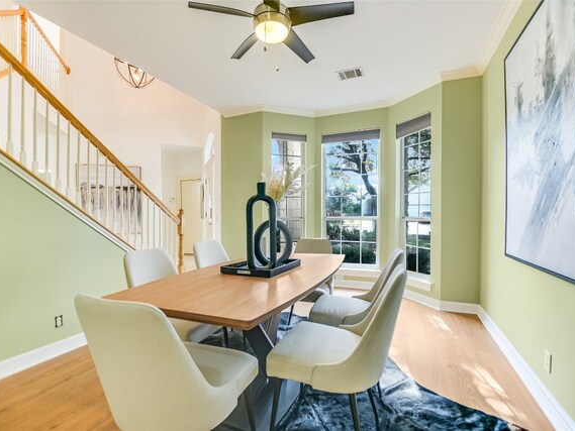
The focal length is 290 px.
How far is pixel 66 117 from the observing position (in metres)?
2.49

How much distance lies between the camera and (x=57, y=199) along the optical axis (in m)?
2.33

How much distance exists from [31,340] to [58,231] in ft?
2.75

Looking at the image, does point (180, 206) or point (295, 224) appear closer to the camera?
point (295, 224)

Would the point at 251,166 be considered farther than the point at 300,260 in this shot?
Yes

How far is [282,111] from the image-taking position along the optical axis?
434 centimetres

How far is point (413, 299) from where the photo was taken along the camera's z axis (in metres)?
3.80

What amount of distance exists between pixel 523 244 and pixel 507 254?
1.35 feet

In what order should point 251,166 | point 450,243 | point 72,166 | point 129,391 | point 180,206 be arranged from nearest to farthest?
1. point 129,391
2. point 450,243
3. point 251,166
4. point 72,166
5. point 180,206

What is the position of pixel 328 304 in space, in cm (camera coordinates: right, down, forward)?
(30, 65, 211)

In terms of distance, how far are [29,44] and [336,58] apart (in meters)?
4.67

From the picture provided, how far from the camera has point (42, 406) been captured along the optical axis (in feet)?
5.51

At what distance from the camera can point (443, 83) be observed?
3.32 meters

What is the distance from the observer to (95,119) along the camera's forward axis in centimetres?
568

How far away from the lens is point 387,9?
2200 mm

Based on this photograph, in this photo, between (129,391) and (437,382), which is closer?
(129,391)

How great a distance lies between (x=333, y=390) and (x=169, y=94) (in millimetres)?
6288

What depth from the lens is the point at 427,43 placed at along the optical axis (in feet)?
8.87

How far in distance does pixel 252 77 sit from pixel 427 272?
320 cm

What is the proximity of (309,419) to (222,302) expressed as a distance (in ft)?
2.90

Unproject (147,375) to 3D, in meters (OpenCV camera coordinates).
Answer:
(-0.45, 0.52, 0.92)

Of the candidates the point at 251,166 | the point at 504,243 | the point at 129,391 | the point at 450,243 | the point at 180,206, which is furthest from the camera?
the point at 180,206

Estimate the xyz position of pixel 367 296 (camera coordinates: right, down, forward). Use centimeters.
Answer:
(63, 64, 231)
